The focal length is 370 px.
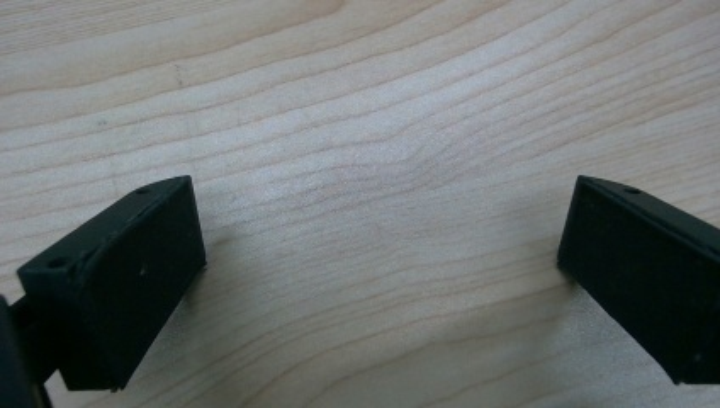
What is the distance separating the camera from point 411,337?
11.3 centimetres

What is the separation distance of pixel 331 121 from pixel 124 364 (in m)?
0.090

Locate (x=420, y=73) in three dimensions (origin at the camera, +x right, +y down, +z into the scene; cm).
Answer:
(2.2, -4.7, 13.3)

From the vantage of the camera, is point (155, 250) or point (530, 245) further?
point (530, 245)

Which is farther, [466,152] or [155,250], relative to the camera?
[466,152]

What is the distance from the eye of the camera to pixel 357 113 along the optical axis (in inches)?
5.05

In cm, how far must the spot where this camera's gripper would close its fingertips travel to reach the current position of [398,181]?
1.8

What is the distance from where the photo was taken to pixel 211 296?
4.49 inches

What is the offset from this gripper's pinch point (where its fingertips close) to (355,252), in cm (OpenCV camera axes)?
(-0.6, 2.0, 1.1)

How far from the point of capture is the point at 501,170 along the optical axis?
0.414 feet

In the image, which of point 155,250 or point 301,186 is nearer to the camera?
point 155,250

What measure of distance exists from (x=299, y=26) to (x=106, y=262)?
0.108 m

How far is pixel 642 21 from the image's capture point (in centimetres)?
14.2

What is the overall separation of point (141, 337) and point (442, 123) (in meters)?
0.106

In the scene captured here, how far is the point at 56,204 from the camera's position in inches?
4.64

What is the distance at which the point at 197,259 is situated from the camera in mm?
90

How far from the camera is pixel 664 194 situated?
0.125 m

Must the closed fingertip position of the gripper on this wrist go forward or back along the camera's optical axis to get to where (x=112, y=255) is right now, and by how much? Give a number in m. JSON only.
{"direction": "back", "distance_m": 0.045}

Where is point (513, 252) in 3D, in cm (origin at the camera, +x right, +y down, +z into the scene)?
(5.0, 1.6, 12.0)

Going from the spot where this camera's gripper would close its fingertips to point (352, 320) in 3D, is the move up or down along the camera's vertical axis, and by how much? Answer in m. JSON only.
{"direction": "down", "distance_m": 0.040}

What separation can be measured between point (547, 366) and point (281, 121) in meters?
0.117

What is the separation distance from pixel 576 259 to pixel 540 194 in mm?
39

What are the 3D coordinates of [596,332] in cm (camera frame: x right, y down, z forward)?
(7.5, 4.0, 11.6)

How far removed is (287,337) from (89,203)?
0.078 meters

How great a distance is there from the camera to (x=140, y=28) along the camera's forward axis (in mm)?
132
